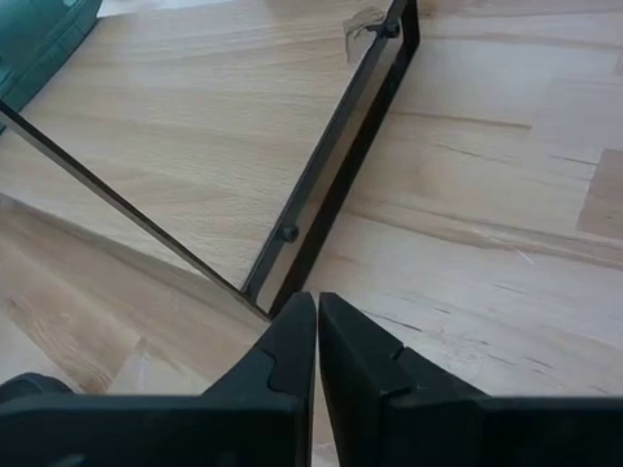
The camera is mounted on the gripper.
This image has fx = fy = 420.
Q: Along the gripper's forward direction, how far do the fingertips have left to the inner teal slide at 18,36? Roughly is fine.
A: 301 millimetres
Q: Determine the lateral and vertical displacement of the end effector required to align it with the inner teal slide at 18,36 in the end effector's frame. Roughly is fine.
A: 231 millimetres left, 90 millimetres up
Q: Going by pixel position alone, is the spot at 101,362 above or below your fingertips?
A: below
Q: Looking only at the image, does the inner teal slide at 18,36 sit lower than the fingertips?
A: no
